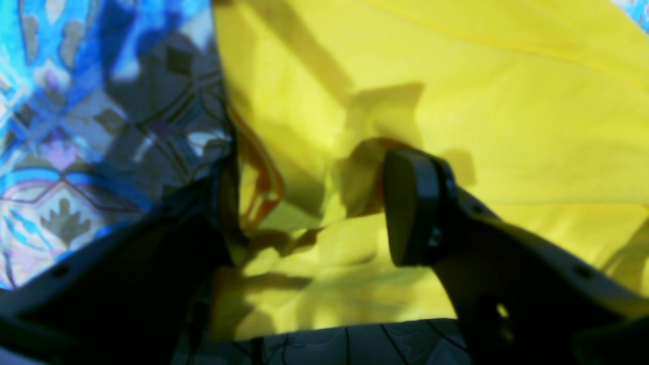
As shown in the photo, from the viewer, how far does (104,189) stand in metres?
0.109

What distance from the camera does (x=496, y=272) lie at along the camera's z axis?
0.070m

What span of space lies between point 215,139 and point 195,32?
1.44 inches

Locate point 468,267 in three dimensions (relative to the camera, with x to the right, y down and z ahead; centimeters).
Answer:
(4.0, 2.4, 8.0)

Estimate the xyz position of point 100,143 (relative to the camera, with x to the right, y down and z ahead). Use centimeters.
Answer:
(-8.5, -1.5, 10.1)

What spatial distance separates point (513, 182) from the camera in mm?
125

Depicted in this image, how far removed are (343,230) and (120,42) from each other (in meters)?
0.103

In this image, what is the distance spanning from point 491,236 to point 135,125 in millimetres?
122

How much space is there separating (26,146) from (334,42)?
0.376 ft

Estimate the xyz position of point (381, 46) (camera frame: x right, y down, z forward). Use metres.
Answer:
(0.017, -0.046, 0.091)

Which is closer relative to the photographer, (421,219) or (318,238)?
(421,219)

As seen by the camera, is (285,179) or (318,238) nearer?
(285,179)

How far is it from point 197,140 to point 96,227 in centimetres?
5.9

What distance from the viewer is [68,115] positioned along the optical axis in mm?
94

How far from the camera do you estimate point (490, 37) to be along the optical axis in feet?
0.316

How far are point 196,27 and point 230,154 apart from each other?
0.043 m

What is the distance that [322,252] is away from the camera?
0.121 metres

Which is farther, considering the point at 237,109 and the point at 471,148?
the point at 471,148

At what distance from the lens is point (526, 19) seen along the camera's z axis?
0.314 ft

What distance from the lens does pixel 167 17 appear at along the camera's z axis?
8.7 cm

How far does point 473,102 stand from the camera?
0.107m
